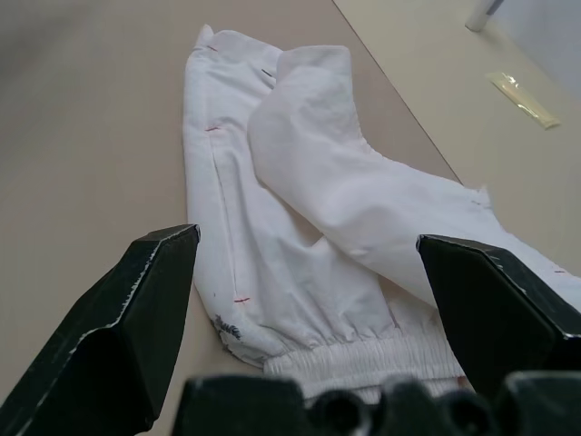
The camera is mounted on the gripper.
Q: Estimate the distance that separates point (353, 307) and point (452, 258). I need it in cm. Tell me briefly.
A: Straight line: 12.2 cm.
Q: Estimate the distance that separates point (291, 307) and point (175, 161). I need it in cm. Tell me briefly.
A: Straight line: 13.4 cm.
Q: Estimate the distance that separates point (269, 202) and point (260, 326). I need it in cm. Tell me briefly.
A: Straight line: 8.6 cm.
